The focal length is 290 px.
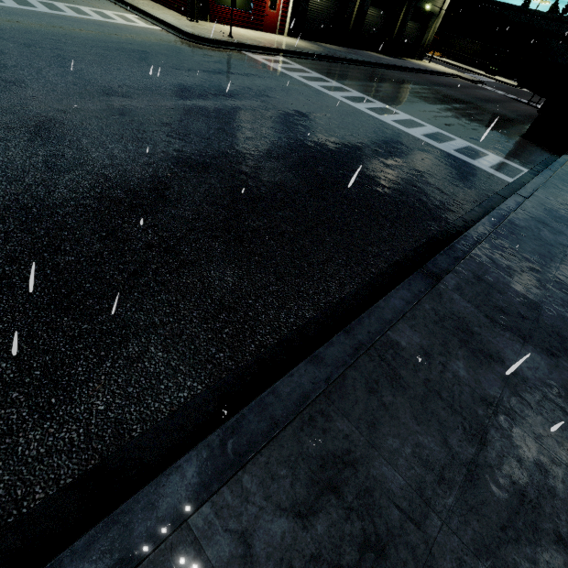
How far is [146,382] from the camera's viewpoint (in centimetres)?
267

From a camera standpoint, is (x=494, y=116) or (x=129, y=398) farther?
(x=494, y=116)

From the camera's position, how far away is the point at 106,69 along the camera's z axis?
8.63 m

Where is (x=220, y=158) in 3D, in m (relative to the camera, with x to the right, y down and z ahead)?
(-1.35, -2.63, 6.18)

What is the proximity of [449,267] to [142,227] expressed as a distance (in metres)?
4.66

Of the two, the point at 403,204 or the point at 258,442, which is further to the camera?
the point at 403,204

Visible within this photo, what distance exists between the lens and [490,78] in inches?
1915

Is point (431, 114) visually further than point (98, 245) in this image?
Yes

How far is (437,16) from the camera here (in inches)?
1359

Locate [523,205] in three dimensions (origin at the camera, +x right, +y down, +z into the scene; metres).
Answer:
(6.14, -2.01, 7.55)

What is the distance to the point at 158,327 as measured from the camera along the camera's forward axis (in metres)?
3.09

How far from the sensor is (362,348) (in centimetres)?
313

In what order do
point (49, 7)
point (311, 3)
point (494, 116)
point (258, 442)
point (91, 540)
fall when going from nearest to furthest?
point (91, 540) < point (258, 442) < point (49, 7) < point (494, 116) < point (311, 3)

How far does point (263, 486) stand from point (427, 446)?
1.48m

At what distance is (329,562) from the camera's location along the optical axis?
6.18ft

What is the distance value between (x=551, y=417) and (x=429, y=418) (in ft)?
4.88

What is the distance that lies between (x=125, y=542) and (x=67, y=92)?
29.2ft

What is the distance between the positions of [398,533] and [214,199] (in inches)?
190

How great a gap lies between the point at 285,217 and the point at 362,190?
8.25 ft

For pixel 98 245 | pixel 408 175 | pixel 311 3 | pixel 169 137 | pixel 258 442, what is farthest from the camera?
pixel 311 3

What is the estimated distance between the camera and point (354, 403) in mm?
2692

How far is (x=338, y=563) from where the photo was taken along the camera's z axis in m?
1.89

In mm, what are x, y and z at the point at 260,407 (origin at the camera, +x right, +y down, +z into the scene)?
(-198, 1034, 2455)
